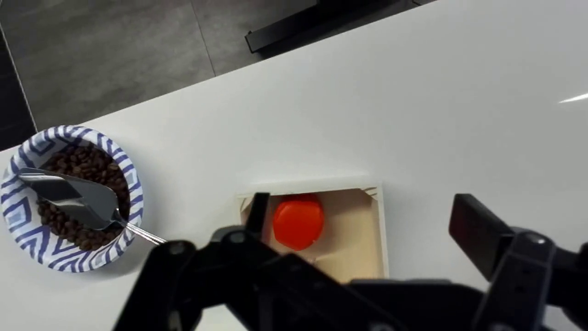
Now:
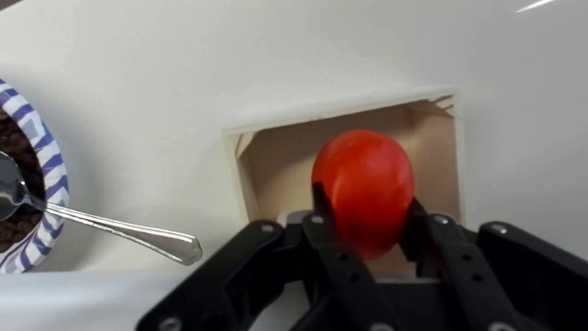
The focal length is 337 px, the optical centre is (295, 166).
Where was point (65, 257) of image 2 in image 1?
[128, 261]
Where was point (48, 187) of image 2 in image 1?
[131, 214]
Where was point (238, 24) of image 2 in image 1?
[259, 127]
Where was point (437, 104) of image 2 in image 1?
[366, 191]
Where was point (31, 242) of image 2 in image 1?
[113, 246]
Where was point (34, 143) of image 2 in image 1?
[130, 187]
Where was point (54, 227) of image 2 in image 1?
[129, 238]
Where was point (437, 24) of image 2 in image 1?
[389, 139]
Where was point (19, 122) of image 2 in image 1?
[125, 174]
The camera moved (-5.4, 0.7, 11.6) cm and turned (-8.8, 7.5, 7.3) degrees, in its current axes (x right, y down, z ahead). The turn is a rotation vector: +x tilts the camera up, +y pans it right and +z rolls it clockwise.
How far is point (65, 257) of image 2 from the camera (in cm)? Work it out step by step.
Same point in image 1: (128, 261)
Lens distortion: small
With the camera's turn undone = (128, 261) rotated by (8.8, -7.5, -7.3) degrees = (88, 236)
Parallax in x = 88 - 65 = 23 px
Pixels from centre = 88 - 295 = -207 px
Depth = (focal length * move right - pixels from centre * move ahead) / parallax = (337 * (-5.4) - (-207) * 11.6) / 23 = (-1819.8 - (-2401.2)) / 23 = 581.4 / 23 = 25.3 cm
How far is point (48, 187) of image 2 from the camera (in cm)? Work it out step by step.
Same point in image 1: (131, 214)
Lens distortion: small
With the camera's turn undone = (131, 214) rotated by (8.8, -7.5, -7.3) degrees = (80, 188)
Parallax in x = 80 - 48 = 32 px
Pixels from centre = 80 - 295 = -215 px
Depth = (focal length * move right - pixels from centre * move ahead) / parallax = (337 * (-5.4) - (-215) * 11.6) / 32 = (-1819.8 - (-2494)) / 32 = 674.2 / 32 = 21.1 cm
